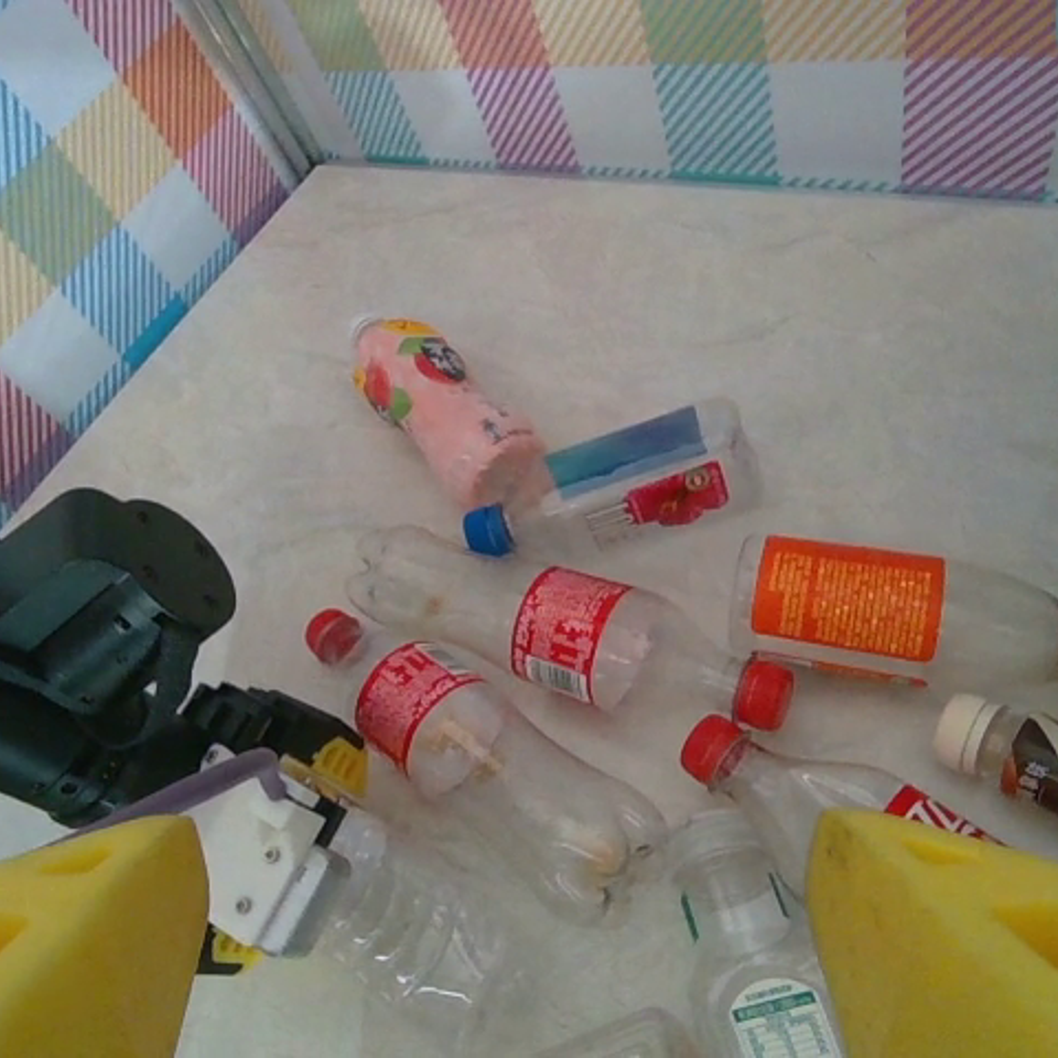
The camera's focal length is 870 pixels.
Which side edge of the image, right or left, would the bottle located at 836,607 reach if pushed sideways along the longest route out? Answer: Left
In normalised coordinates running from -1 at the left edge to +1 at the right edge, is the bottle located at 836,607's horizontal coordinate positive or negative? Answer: Positive
